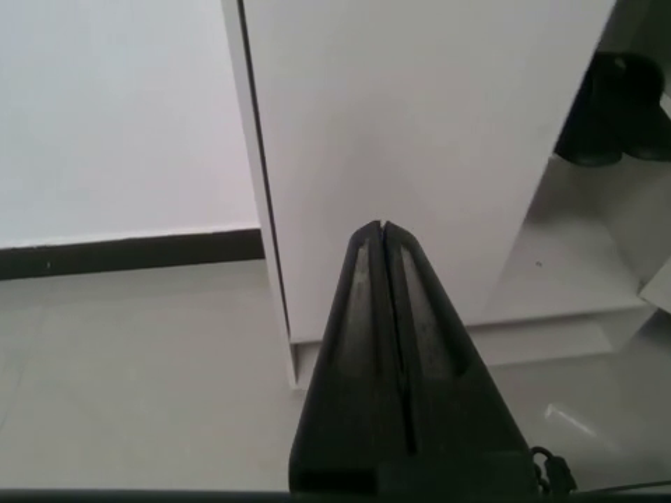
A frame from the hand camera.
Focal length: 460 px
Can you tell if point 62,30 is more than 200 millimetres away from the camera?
yes

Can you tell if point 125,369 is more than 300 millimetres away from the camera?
yes

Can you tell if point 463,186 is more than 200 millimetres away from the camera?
yes

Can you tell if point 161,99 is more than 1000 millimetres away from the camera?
no

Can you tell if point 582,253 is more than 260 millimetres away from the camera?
yes

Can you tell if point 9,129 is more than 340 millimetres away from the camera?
yes

